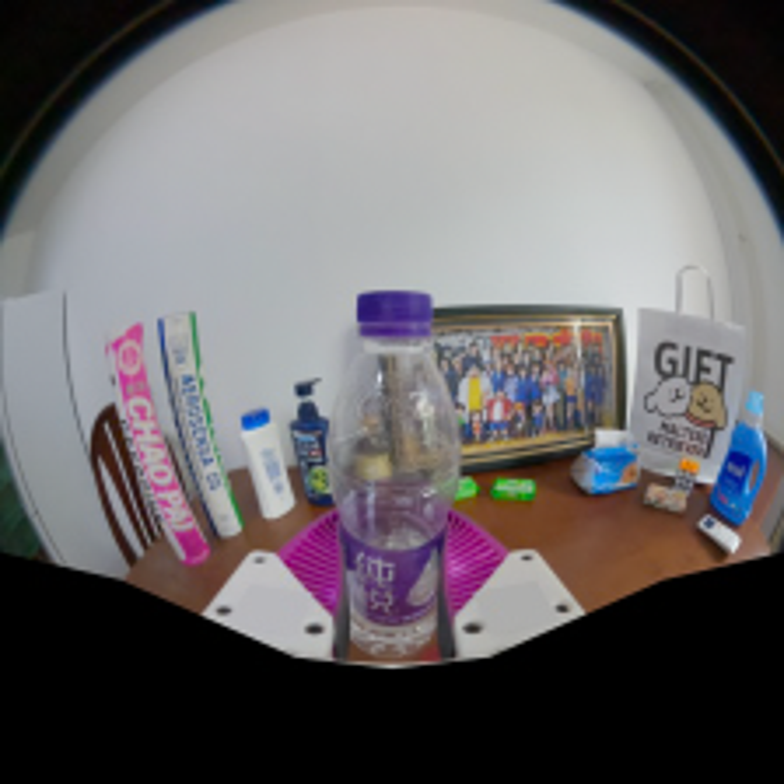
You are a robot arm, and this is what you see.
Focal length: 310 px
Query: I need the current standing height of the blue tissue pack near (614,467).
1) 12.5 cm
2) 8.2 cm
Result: 2) 8.2 cm
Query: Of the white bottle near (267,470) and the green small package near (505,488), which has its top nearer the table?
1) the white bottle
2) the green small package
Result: 2) the green small package
